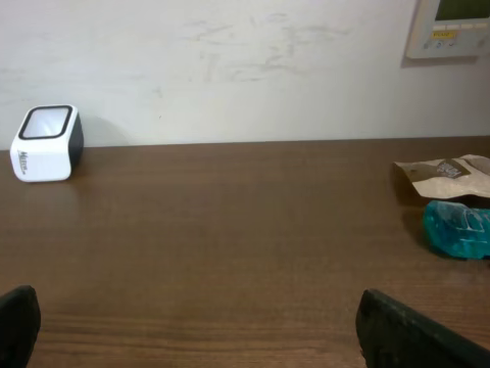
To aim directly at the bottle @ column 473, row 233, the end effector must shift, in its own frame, down.
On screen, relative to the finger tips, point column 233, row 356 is lower.
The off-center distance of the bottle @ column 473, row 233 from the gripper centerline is 270 millimeters right.
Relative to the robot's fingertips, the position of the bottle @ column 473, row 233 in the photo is higher.
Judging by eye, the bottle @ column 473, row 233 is 322 millimeters from the camera.
